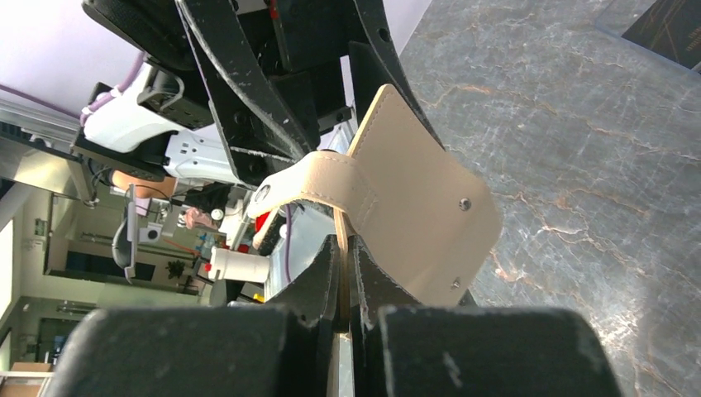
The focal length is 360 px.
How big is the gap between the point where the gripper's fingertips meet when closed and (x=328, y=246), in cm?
2.6

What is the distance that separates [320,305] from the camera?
7.6cm

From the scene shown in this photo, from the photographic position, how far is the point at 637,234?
270 millimetres

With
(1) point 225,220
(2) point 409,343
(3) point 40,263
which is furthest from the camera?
(3) point 40,263

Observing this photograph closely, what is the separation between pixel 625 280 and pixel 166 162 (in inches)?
21.01

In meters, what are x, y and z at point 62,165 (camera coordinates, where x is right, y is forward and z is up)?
(-0.577, 0.712, 0.069)

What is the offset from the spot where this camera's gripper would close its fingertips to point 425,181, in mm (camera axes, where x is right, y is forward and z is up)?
(36, 15, 26)

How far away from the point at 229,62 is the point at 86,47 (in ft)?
2.223

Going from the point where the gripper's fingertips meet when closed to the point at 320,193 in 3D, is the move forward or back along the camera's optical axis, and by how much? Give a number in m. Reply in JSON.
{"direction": "back", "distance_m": 0.023}

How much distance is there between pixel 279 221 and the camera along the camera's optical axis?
1014 mm

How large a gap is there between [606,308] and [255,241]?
0.987 meters

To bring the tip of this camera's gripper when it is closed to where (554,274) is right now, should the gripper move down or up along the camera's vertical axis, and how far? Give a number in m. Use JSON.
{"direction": "down", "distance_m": 0.050}

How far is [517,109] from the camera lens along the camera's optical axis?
1.325 ft

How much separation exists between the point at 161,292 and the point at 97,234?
1.221m

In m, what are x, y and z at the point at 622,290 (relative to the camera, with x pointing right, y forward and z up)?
(0.209, 0.269, -0.069)

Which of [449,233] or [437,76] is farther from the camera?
[437,76]

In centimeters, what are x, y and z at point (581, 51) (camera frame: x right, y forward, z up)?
(23.2, 35.3, 14.8)

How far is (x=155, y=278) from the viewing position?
5376 millimetres

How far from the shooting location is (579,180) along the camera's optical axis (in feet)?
1.053

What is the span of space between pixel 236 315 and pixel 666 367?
31.8 cm

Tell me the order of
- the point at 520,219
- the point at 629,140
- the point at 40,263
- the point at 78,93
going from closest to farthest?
the point at 629,140
the point at 520,219
the point at 78,93
the point at 40,263

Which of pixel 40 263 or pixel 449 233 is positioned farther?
pixel 40 263

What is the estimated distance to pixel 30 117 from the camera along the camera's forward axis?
689 millimetres

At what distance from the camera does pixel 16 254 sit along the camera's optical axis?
15.108 ft

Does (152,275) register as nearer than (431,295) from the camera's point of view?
No

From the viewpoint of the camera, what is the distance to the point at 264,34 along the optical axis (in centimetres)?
19.7

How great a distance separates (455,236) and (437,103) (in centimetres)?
41.4
